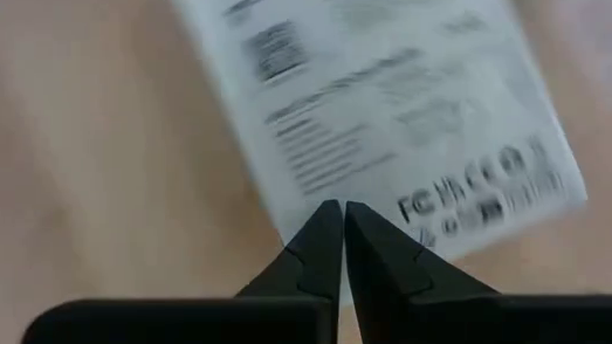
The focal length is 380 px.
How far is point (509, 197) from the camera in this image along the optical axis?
3.88 inches

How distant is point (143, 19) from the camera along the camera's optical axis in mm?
116

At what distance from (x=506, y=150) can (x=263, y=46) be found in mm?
69

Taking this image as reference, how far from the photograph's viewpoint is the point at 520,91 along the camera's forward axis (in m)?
0.10

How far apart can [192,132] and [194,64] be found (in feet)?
0.07

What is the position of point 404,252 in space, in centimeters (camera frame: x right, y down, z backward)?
(1.9, 1.5, -7.4)

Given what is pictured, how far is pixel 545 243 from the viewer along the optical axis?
0.12 m

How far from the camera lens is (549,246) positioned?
0.389 feet

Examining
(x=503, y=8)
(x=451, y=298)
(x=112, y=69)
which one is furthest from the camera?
(x=112, y=69)

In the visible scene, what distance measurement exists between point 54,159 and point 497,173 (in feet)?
0.43

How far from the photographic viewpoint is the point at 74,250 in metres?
0.12

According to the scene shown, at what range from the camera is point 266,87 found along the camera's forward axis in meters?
0.10

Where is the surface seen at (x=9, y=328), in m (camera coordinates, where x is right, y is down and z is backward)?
(-0.093, 0.049, -0.123)

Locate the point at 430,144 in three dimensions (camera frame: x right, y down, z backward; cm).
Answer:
(3.2, -0.7, -9.7)

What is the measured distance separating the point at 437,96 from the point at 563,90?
50mm

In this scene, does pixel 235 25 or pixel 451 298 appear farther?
pixel 235 25

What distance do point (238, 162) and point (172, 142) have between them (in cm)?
2.1

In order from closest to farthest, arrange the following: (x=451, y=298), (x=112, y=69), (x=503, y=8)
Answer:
1. (x=451, y=298)
2. (x=503, y=8)
3. (x=112, y=69)

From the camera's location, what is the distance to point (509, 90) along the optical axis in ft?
0.32

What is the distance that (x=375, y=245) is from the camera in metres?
0.08

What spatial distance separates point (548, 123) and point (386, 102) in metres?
0.04

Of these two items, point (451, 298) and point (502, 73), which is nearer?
point (451, 298)

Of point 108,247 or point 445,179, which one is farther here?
point 108,247
